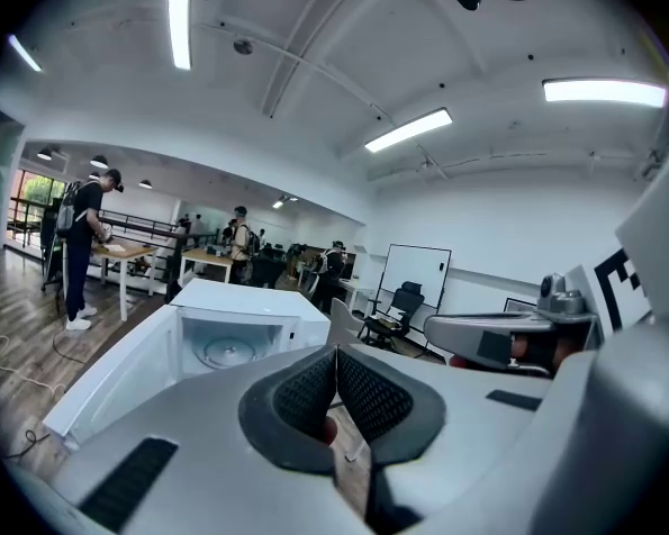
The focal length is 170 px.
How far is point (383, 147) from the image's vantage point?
199.7cm

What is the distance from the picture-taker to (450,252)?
2298mm

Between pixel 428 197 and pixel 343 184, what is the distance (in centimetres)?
173.6

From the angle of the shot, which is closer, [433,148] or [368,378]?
[368,378]

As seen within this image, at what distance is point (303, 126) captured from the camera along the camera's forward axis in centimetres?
257.7

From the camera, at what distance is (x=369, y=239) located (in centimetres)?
384.1

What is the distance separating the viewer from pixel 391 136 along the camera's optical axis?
1.725 metres

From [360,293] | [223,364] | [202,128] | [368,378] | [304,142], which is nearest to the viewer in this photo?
[368,378]

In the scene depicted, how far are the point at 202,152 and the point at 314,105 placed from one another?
191.3 centimetres

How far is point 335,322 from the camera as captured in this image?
74.63 inches

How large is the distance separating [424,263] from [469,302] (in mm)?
932

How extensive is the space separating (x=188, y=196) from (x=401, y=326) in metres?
6.088

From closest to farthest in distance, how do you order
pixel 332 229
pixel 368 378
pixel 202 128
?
pixel 368 378 → pixel 202 128 → pixel 332 229

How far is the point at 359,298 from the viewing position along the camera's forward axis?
12.296 feet

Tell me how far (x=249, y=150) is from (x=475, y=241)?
3886mm

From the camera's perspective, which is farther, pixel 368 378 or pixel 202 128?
pixel 202 128

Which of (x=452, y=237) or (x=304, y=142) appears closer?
(x=452, y=237)

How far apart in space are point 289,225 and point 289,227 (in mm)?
75

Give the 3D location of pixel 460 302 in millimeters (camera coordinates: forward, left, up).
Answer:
(2185, -1882, -545)

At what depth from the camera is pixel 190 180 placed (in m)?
3.679

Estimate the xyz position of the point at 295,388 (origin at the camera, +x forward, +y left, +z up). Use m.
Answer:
(0.069, 0.018, -0.056)

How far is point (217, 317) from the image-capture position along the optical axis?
1.252 ft

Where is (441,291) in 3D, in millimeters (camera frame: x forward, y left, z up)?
(2316, -1613, -377)
